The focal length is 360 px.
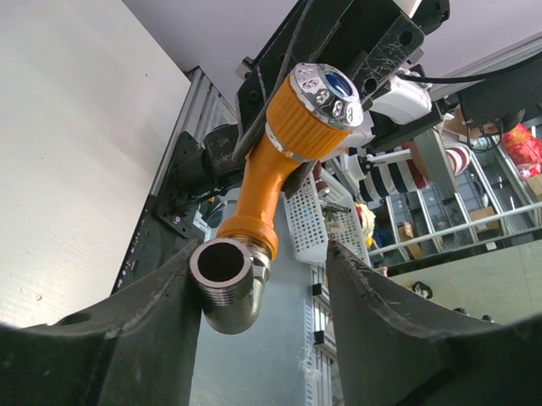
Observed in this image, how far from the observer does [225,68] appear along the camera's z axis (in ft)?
2.62

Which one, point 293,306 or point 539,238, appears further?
point 539,238

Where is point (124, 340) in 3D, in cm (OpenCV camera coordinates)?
(-2.4, 2.3, 6.0)

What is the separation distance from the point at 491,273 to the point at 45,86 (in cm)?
455.5

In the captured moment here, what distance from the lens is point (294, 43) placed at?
19.8 centimetres

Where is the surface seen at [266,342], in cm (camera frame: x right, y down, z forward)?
(-0.9, 25.2, 65.6)

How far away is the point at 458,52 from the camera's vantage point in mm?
751

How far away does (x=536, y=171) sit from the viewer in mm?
3828

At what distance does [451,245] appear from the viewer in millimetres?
4148

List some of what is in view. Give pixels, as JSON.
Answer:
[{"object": "grey fitting", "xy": [225, 274]}]

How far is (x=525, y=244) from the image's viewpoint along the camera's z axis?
12.704ft

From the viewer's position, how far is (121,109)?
0.54 m

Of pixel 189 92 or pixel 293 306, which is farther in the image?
pixel 293 306

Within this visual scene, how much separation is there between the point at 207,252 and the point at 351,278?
0.164 ft

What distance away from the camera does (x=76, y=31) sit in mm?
514

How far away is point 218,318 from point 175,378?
0.127 feet

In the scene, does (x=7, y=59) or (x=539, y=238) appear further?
(x=539, y=238)

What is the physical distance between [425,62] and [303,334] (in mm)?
639
